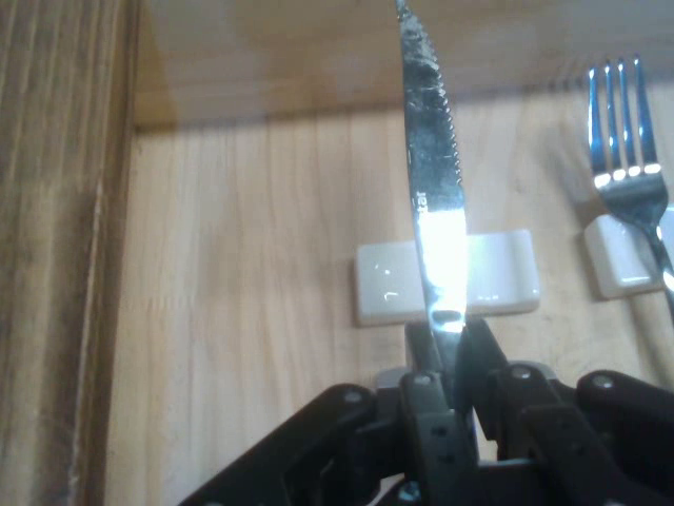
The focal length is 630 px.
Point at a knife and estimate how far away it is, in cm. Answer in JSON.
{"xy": [431, 178], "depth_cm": 17.7}
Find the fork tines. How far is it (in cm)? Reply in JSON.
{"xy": [626, 135], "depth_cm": 25.7}
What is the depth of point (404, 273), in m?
0.26
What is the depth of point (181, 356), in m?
0.28
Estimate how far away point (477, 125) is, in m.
0.30
